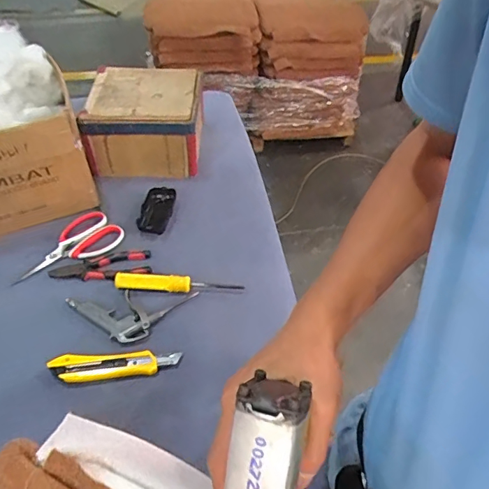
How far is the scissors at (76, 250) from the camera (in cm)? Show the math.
Opposite edges: (12, 283), (121, 241)
Physical size across the view ≈ 19.8 cm
Size in the image = √((121 - 12)² + (283 - 241)²) = 117 px
Focal length ≈ 460 px
Distance from the camera = focal length × physical size / size in the image = 460 × 19.8 / 117 = 77.8 cm
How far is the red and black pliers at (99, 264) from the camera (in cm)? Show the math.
Opposite edges: (50, 278), (151, 253)
Physical size across the view ≈ 16.7 cm
Size in the image = √((151 - 50)² + (278 - 253)²) = 104 px
Distance from the camera = focal length × physical size / size in the image = 460 × 16.7 / 104 = 73.9 cm
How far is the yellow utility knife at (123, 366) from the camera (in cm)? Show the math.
Opposite edges: (48, 368), (180, 361)
Physical size across the view ≈ 17.7 cm
Size in the image = √((180 - 48)² + (368 - 361)²) = 132 px
Distance from the camera = focal length × physical size / size in the image = 460 × 17.7 / 132 = 61.7 cm
